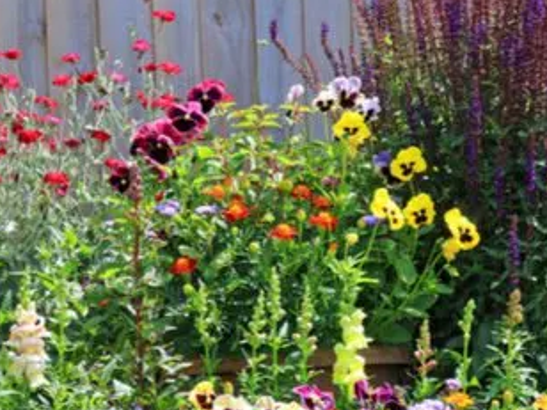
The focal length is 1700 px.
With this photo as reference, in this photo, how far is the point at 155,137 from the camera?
390cm

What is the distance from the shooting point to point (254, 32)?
19.4 ft

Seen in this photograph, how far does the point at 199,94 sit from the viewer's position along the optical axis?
4.11 meters

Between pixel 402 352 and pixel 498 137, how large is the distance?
25.2 inches

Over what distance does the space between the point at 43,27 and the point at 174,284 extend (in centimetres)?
167

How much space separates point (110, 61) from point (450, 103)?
1.51 metres

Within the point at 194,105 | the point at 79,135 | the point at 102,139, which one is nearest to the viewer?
the point at 194,105

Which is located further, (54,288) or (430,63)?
(430,63)

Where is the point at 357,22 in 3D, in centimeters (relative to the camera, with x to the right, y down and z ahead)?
(28, -61, 570)

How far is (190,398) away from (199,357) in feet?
2.94

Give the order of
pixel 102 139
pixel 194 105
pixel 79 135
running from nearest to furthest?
1. pixel 194 105
2. pixel 102 139
3. pixel 79 135

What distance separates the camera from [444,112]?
4.74m

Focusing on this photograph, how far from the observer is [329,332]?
14.6 feet

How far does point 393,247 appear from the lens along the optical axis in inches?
181

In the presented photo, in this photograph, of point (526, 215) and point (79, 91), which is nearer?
point (526, 215)

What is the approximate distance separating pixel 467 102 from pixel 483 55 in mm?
137

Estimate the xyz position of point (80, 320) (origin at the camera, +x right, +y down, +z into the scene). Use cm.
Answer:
(-49, 29, 434)

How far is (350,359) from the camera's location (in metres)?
3.72

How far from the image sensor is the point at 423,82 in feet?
15.8

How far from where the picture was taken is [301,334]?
3.78 m

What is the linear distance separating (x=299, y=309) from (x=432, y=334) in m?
0.47

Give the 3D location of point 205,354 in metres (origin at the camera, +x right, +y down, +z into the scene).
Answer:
(-0.17, 0.37, 4.17)
